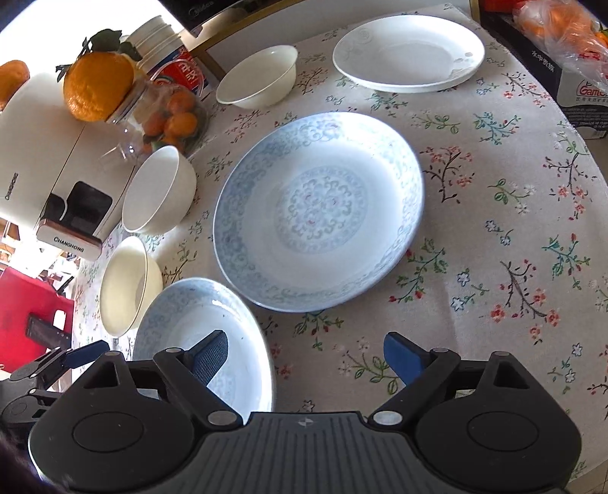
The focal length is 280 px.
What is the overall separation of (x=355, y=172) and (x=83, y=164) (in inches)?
14.89

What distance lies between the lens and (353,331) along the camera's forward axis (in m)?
0.195

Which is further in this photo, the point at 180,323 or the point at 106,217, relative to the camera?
the point at 106,217

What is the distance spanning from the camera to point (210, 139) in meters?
0.334

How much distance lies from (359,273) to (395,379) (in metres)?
0.078

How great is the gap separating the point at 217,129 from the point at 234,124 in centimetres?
2.9

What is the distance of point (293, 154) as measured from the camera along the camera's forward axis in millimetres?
259

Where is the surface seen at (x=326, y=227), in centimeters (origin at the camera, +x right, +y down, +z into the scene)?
(1.6, -3.2, 22.3)

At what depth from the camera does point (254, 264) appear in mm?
237

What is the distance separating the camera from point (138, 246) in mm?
279

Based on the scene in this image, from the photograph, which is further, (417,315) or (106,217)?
(106,217)

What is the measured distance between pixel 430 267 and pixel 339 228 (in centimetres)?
7.6

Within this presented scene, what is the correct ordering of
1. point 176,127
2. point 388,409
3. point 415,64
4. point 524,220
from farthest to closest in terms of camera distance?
1. point 176,127
2. point 415,64
3. point 524,220
4. point 388,409

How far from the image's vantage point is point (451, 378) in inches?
2.96

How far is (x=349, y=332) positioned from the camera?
19.6cm

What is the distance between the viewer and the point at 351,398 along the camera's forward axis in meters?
0.181

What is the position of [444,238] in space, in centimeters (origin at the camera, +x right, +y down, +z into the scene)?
(9.9, -2.1, 18.7)

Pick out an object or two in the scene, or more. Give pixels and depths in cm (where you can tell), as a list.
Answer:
- larger white bowl (159, 189): 33.3 cm
- plain white plate (407, 53): 25.3 cm
- white Changhong appliance (49, 159)
- small cream bowl (258, 76): 32.0 cm
